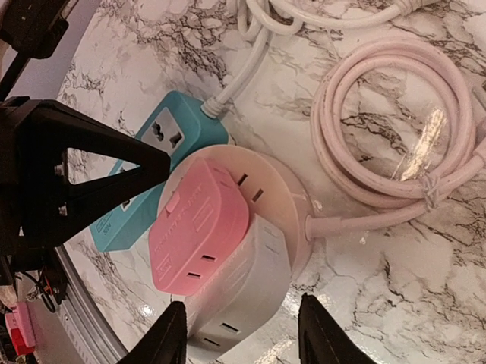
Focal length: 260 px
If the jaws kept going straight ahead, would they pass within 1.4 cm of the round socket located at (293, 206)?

no

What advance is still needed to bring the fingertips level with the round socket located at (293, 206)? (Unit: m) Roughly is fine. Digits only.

0.05

